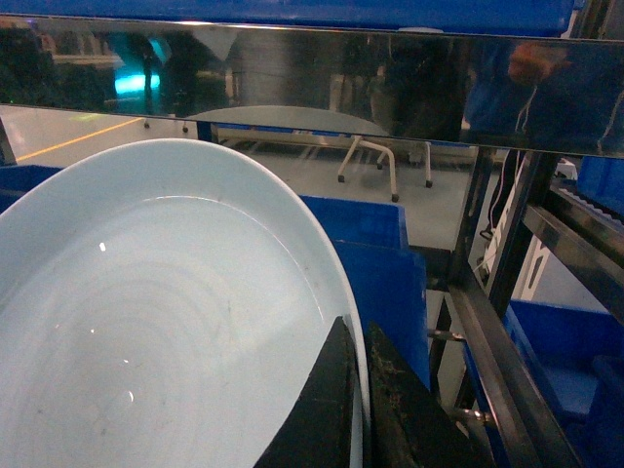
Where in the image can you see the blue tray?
[390, 292]

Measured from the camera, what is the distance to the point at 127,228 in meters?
0.143

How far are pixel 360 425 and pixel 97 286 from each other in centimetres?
10.7

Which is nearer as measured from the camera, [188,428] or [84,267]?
[188,428]

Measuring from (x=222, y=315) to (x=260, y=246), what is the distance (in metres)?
0.025

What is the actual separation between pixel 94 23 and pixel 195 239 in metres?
0.176

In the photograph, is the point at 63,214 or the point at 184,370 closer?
the point at 184,370

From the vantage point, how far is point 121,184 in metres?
0.140

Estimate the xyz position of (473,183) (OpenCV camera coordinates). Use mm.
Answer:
(358, -135, 888)

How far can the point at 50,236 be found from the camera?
0.473 feet

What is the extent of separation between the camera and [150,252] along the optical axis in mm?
138

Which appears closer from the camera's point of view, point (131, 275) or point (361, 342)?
point (361, 342)

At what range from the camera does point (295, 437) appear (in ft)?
0.207

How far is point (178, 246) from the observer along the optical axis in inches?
5.31

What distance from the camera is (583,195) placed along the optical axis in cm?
93.9

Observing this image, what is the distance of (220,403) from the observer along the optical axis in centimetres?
11.0

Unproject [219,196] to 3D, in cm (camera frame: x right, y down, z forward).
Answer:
(-3.2, -1.5, 13.0)

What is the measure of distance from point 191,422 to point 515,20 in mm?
218
